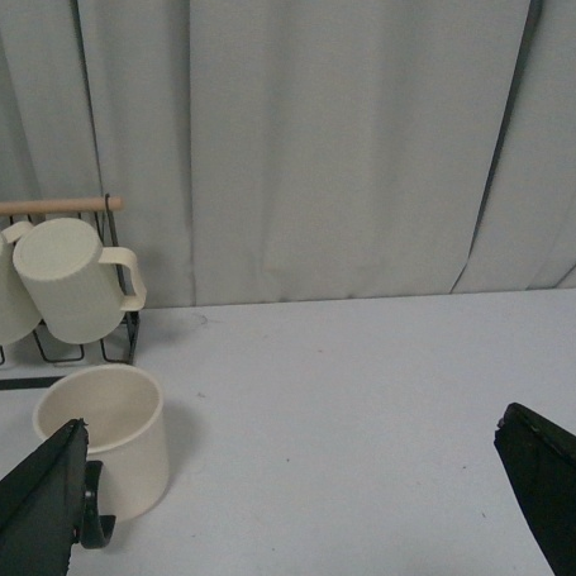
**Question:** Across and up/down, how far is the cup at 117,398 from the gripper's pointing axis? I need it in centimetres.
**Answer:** left: 10.5 cm, down: 20.8 cm

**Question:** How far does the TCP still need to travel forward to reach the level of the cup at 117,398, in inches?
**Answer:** 10.0 in

